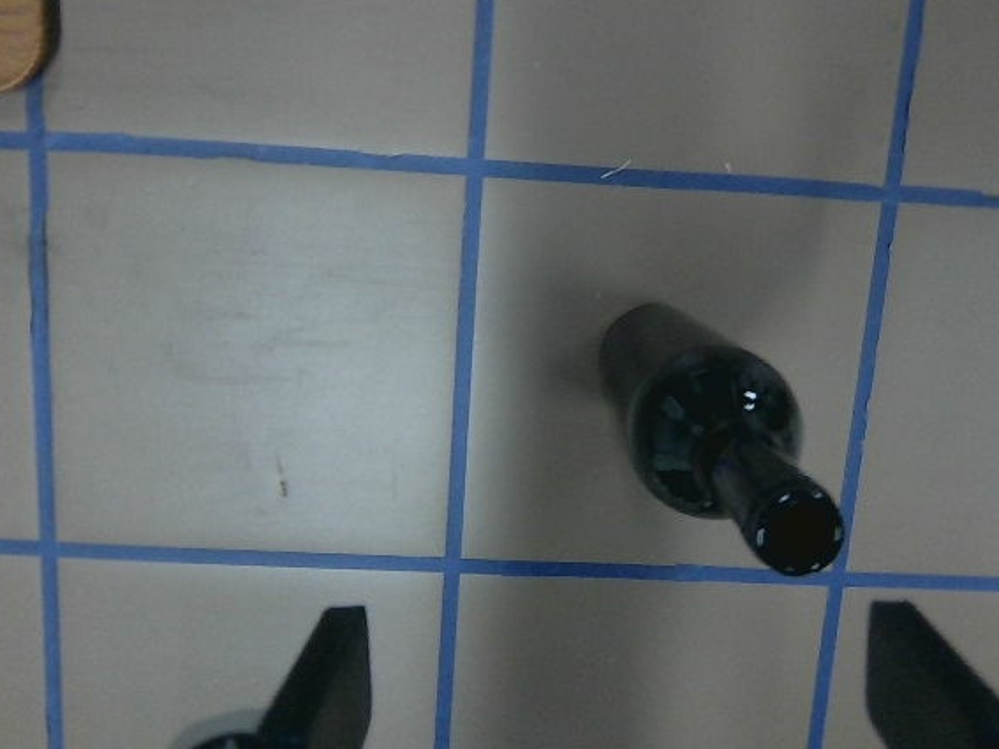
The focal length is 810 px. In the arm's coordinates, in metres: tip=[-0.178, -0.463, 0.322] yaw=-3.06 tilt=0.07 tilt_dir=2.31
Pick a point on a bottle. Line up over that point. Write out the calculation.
Bottle: pixel (707, 413)
Spot straight below the gripper: (548, 341)
Gap right in the image ≈ 0.055 m
Gap up in the image ≈ 0.001 m
Image right, in the arm's axes = (cos(yaw), sin(yaw)) = (cos(-3.06), sin(-3.06)) = (-0.997, -0.082)
Image up, in the arm's axes = (-sin(yaw), cos(yaw)) = (0.082, -0.997)
Move = gap right × image right + gap up × image up = 0.055 × (-0.997, -0.082) + 0.001 × (0.082, -0.997) = (-0.055, -0.006) m
Goal = tip + move = (-0.178, -0.463) + (-0.055, -0.006) = (-0.233, -0.469) m
Length of the move = √((-0.055)² + (-0.006)²) = 0.055 m
Lined up before the move (within 0.02 m)? 0.055 ≥ 0.02, so no
